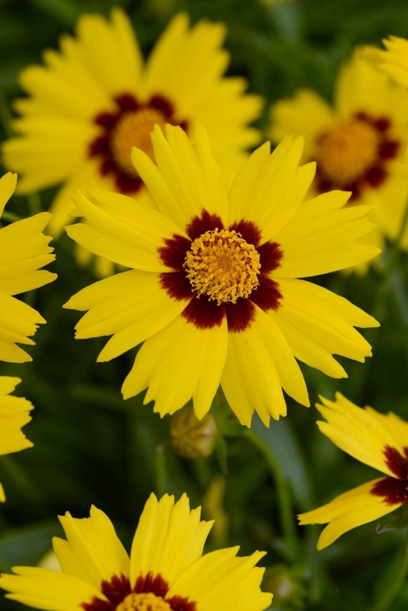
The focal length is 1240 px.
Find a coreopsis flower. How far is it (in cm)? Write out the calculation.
Position in the image: (221, 278)
Opposite edges: (74, 200), (368, 345)
Apparent span = √((368 − 74)² + (345 − 200)²) = 328 px
Physical span ≈ 4.9 cm
Depth = focal length × physical span / apparent span = 1240 × 4.9 / 328 = 18.5 cm
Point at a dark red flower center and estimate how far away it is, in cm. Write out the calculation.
Position in the image: (221, 272)
Opposite edges: (165, 243), (279, 300)
Apparent span = √((279 − 165)² + (300 − 243)²) = 127 px
Physical span ≈ 2.0 cm
Depth = focal length × physical span / apparent span = 1240 × 2.0 / 127 = 19.5 cm
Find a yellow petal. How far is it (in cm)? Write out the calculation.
Position in the image: (124, 310)
Opposite edges: (76, 324), (186, 301)
Apparent span = √((186 − 76)² + (324 − 301)²) = 112 px
Physical span ≈ 1.6 cm
Depth = focal length × physical span / apparent span = 1240 × 1.6 / 112 = 17.7 cm
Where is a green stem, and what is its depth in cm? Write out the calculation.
Position in the image: (280, 487)
Opposite edges: (250, 428), (295, 546)
Apparent span = √((295 − 250)² + (546 − 428)²) = 126 px
Physical span ≈ 2.1 cm
Depth = focal length × physical span / apparent span = 1240 × 2.1 / 126 = 20.7 cm
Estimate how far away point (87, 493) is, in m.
0.26
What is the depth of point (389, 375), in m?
0.27
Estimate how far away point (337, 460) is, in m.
0.25
